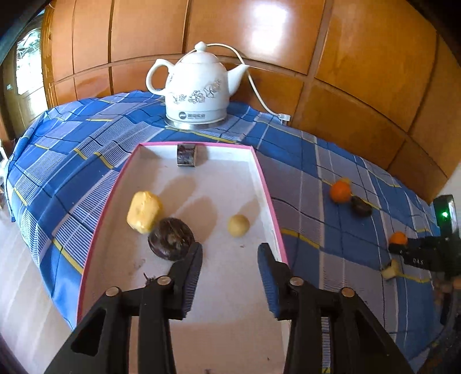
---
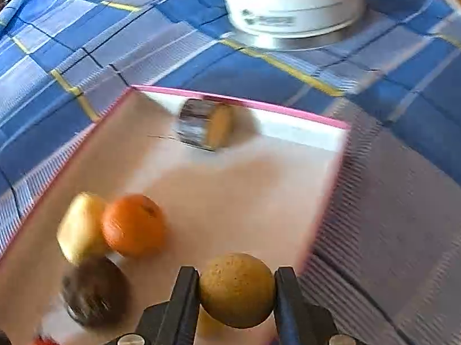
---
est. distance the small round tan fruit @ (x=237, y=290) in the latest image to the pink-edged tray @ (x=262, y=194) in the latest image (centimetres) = 13
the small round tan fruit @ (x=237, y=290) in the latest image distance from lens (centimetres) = 10
